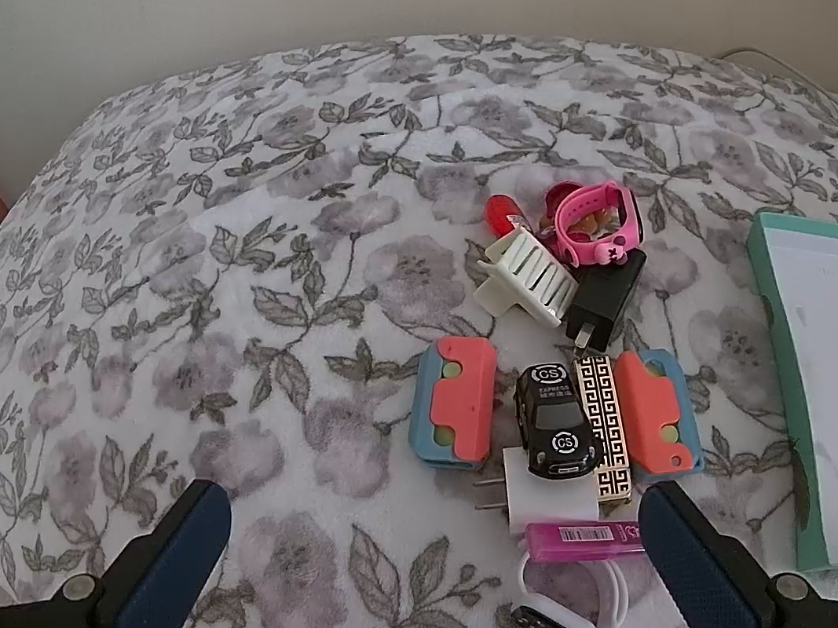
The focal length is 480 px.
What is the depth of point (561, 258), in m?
0.257
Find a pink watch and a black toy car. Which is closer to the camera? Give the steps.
Pink watch: pixel (589, 198), depth ≈ 26.8 cm
Black toy car: pixel (562, 446), depth ≈ 19.7 cm
Comparison: 19.7 < 26.8
Closer to the camera: black toy car
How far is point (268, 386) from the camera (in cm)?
28.4
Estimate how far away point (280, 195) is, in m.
0.359
